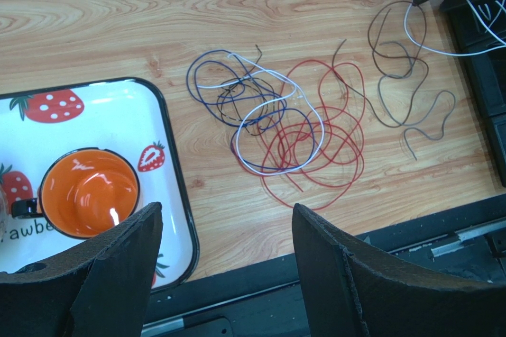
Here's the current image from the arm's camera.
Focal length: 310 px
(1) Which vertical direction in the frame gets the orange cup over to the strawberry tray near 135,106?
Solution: Up.
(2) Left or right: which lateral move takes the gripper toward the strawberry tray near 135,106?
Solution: Left.
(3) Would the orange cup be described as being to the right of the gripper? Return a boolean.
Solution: False
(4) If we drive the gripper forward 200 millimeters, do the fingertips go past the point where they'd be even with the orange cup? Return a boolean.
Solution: True
